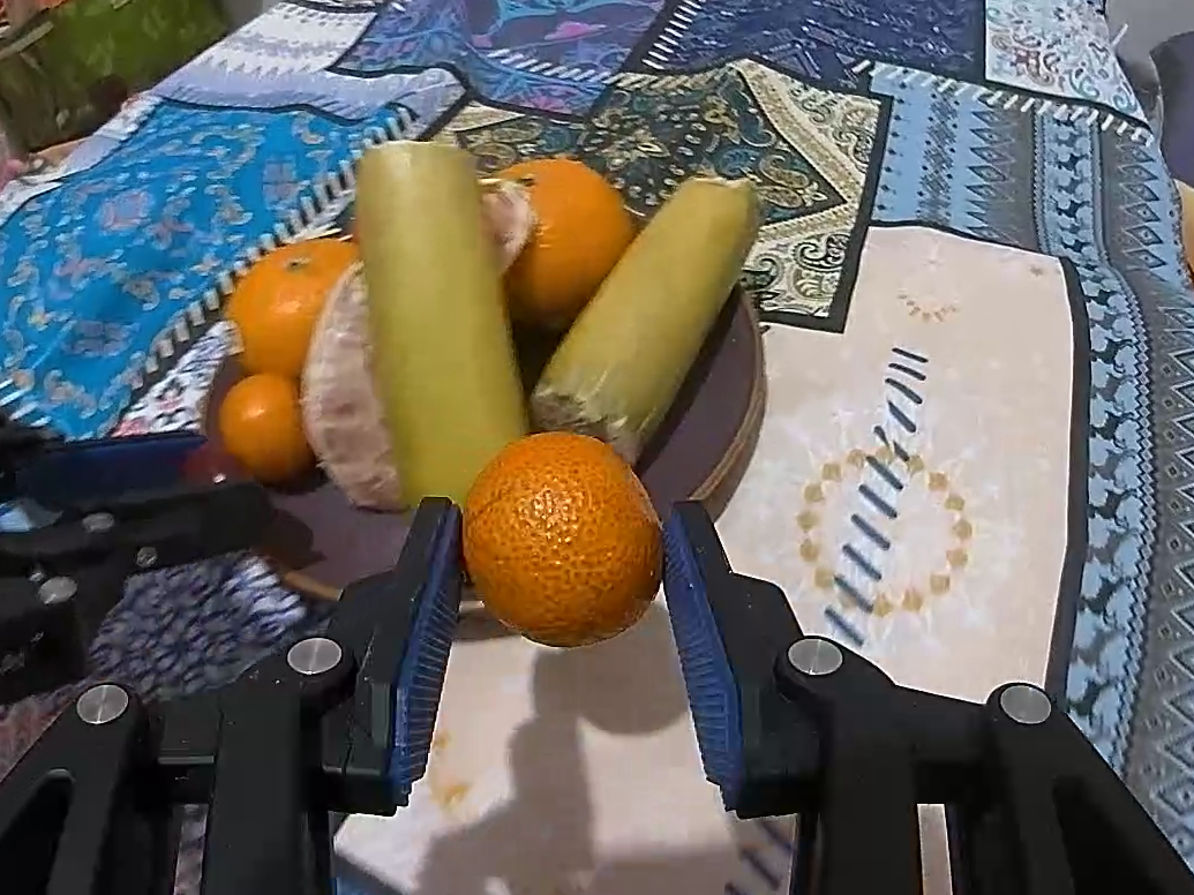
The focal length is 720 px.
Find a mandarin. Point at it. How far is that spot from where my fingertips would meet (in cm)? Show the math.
Where the fingertips would meet: at (562, 547), depth ~ 12.9 cm
Mandarin: at (563, 539), depth ~ 10.3 cm
Forward = object depth - fingertip depth = 10.3 - 12.9 = -2.6 cm
Right of the fingertips ~ 0.0 cm
Down from the fingertips ~ -0.9 cm
Distance = sqrt(forward**2 + right**2 + down**2) = sqrt((-2.6)**2 + 0.0**2 + (-0.9)**2) = 2.8 cm
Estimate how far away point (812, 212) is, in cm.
29.8
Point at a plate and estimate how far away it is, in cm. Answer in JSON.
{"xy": [740, 383], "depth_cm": 20.8}
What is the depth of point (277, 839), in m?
0.048
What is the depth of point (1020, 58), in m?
0.329
